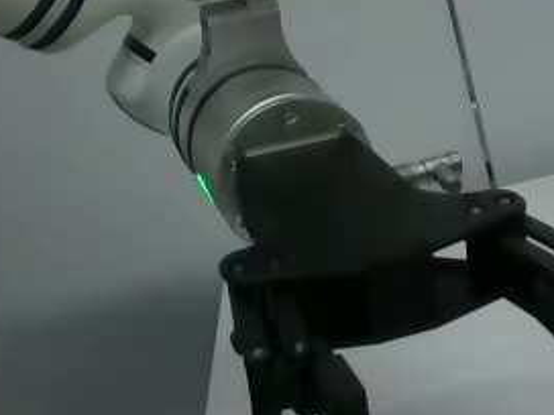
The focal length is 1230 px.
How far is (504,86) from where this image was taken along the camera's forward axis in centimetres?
81.5

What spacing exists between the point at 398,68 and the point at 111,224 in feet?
0.717

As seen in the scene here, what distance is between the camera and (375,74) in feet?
2.694

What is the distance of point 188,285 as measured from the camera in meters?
0.837

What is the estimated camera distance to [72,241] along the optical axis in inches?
32.69

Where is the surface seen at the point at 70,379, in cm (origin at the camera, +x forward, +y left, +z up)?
(85.7, 14.0, -11.6)

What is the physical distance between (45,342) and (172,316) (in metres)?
0.087

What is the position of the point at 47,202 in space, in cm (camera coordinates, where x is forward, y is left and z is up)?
(82.2, 15.1, 0.4)

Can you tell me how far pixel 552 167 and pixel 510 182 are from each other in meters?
0.030

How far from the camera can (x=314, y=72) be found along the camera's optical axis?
32.35 inches

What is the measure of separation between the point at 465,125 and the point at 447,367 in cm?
26.3

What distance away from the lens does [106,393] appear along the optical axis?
2.821 ft

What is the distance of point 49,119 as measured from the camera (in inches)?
31.70

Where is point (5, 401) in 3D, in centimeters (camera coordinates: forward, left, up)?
(86.2, 18.5, -13.1)

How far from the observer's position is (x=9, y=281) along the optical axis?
839 mm

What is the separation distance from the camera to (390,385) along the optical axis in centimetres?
60.8

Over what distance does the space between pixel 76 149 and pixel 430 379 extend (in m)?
0.316
